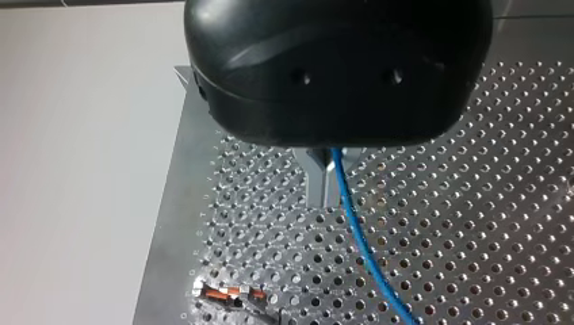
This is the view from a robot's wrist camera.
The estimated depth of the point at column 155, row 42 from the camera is 0.556 m.
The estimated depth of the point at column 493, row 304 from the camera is 0.357 m.
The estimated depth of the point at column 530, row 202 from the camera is 0.392 m.
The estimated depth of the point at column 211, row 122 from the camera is 0.480 m.
